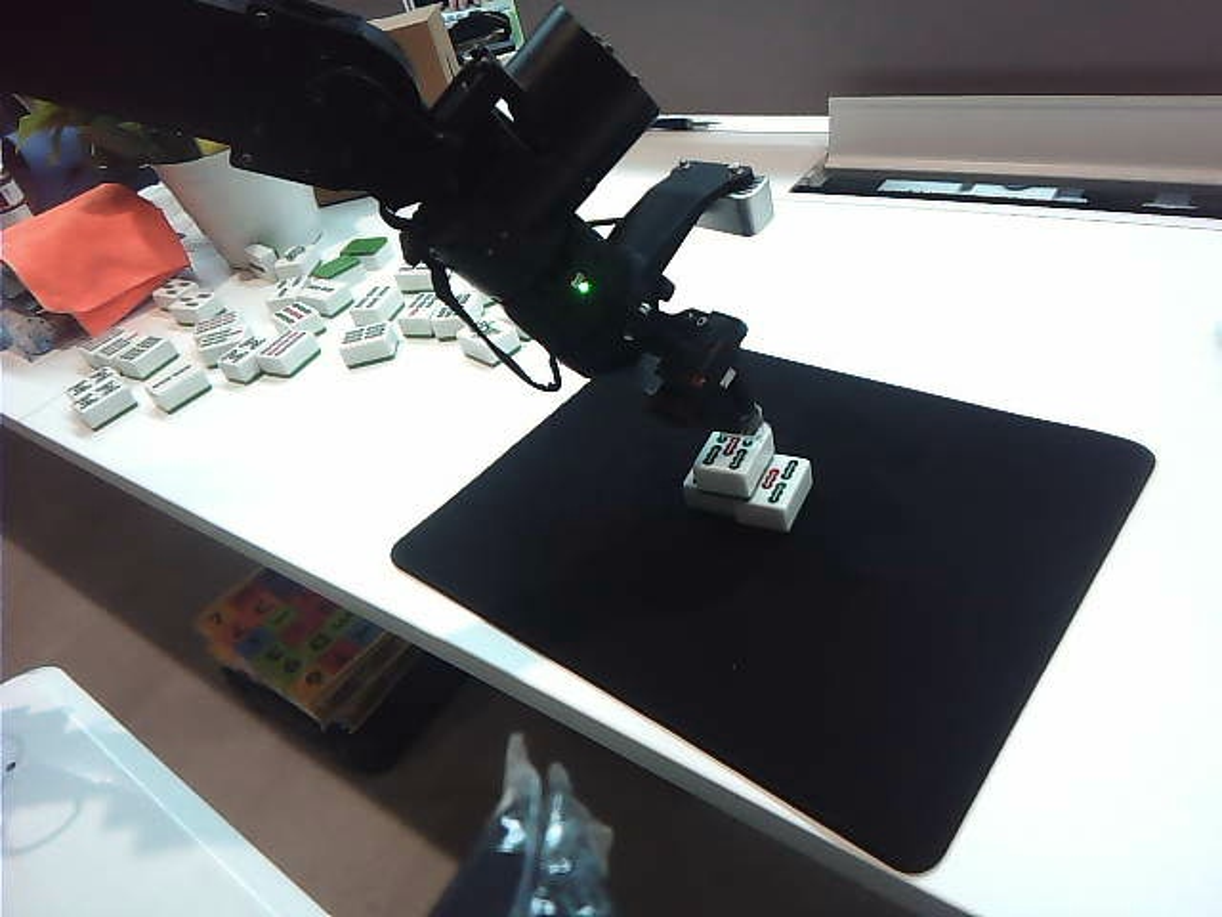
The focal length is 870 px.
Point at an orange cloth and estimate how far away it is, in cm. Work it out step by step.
Location: (90, 256)
Edges: (35, 297), (150, 204)
Span in pixels = sqrt((150 - 35)^2 + (297 - 204)^2) = 148 px
True span ≈ 15.6 cm
Depth = focal length * true span / span in pixels = 870 * 15.6 / 148 = 91.7 cm
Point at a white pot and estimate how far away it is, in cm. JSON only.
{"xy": [239, 209], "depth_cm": 93.9}
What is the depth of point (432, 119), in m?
0.354
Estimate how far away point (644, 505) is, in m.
0.538
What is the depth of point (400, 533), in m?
0.572
